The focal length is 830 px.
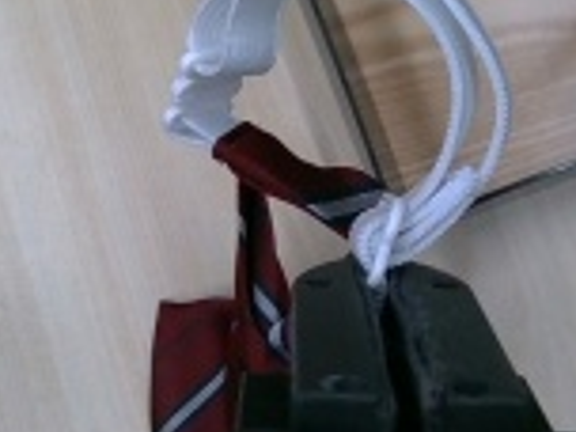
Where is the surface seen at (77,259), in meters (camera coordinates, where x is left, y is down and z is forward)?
(0.073, 0.015, 0.288)

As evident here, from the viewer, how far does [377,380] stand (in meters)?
0.079

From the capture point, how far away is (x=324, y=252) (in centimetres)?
28.4

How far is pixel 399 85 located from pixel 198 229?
8.5cm

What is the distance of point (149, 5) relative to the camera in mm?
302

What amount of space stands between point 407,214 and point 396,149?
6.62 inches

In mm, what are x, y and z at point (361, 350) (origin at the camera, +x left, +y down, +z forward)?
(-8, 14, 85)

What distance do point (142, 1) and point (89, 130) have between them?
0.051 m

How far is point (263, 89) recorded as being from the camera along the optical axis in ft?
0.970

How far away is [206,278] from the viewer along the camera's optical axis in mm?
285

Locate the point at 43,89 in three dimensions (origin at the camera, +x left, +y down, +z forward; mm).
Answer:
(87, -45, 298)

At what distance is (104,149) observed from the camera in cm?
29.4

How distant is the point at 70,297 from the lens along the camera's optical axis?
286 millimetres

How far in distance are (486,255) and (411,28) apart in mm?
83

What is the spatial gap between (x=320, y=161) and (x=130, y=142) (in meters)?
0.067

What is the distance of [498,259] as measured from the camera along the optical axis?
0.926 ft

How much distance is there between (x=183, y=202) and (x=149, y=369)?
5.9 centimetres

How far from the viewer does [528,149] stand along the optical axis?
10.98 inches
